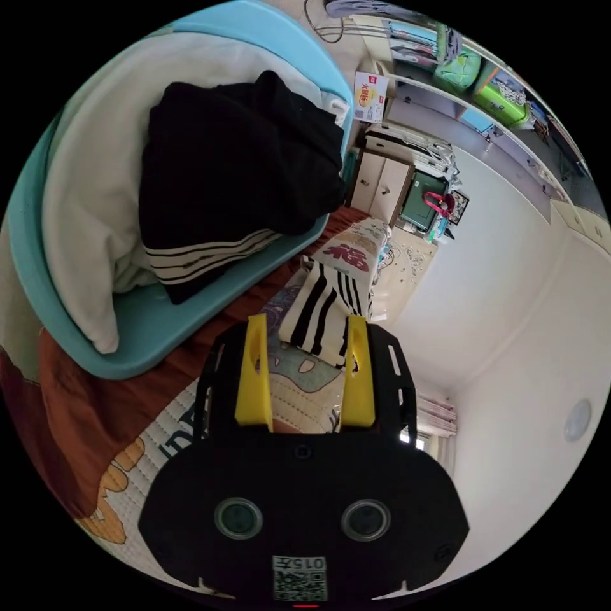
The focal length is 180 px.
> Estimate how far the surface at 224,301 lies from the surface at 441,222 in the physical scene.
The distance is about 95.4 inches.
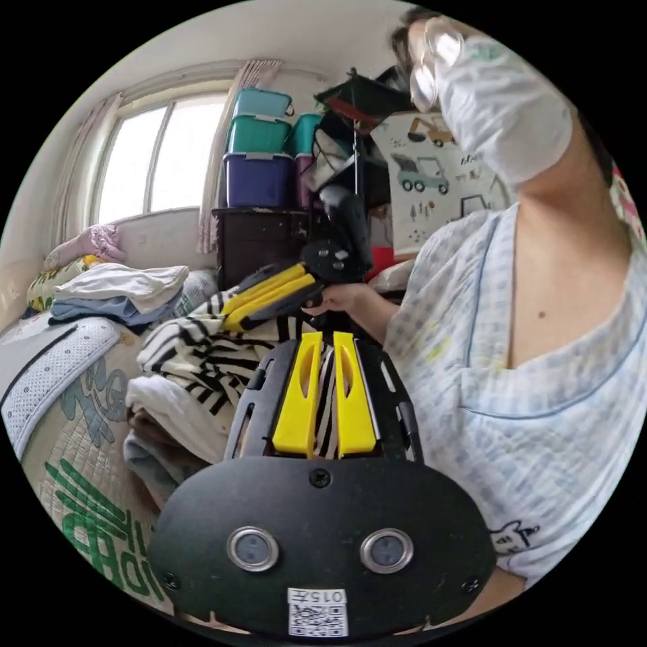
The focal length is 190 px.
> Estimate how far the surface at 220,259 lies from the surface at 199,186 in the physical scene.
The distance is about 51.5 inches.
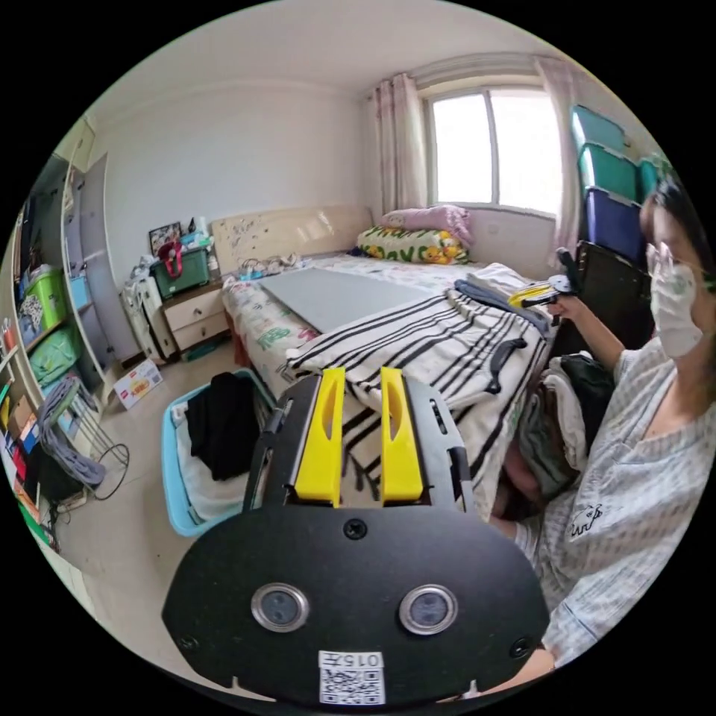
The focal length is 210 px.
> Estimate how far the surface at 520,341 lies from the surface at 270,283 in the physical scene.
The distance is about 66.5 inches.
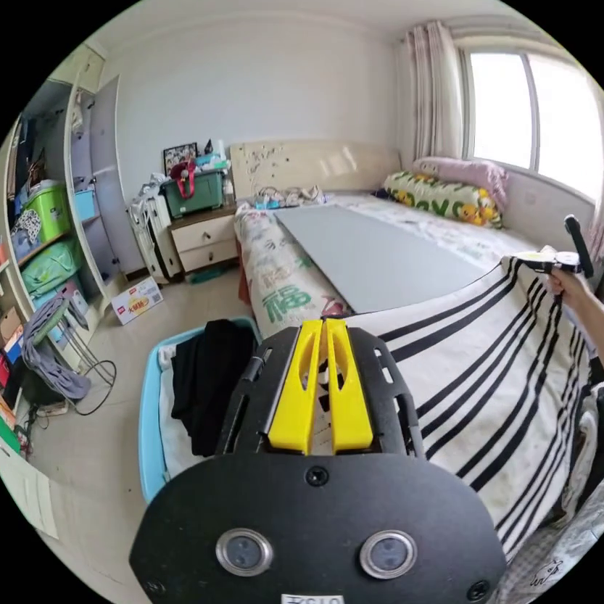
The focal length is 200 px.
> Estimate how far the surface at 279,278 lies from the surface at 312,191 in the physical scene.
The distance is about 74.5 inches.
